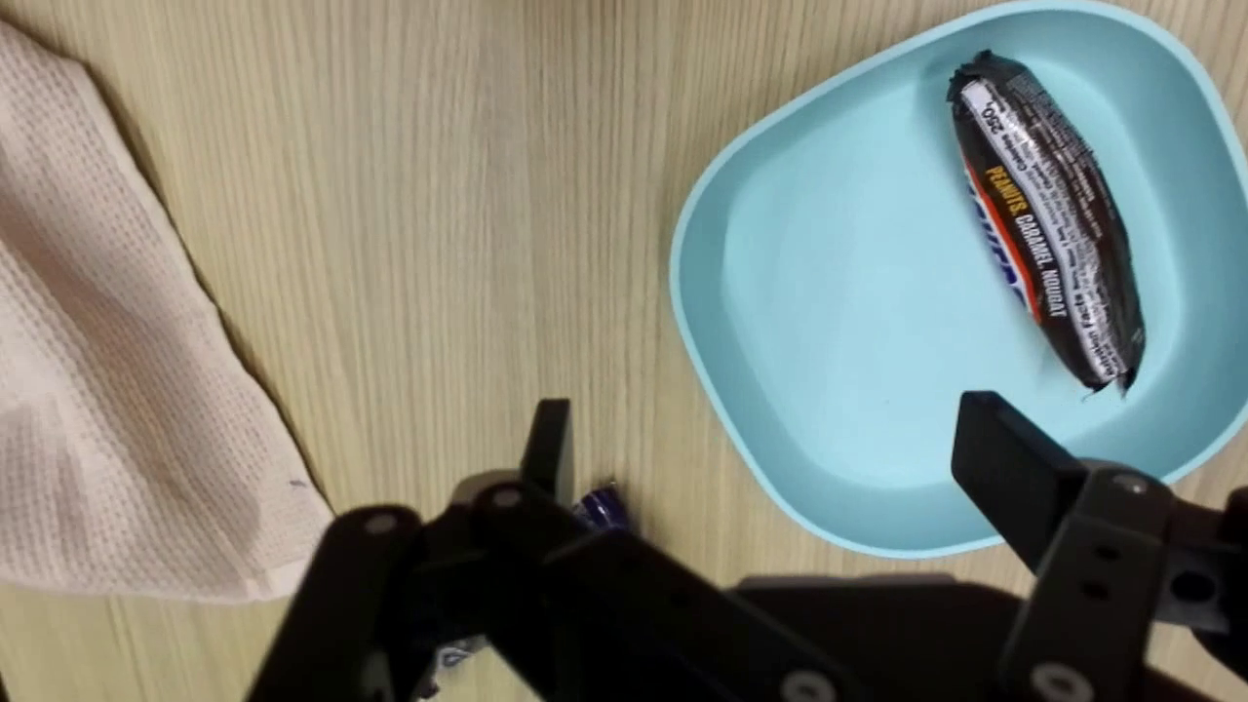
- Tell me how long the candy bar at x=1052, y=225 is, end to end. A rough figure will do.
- about 13 cm
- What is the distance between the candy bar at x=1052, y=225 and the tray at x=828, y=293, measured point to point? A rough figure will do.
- about 8 cm
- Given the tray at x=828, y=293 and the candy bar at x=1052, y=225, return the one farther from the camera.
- the tray
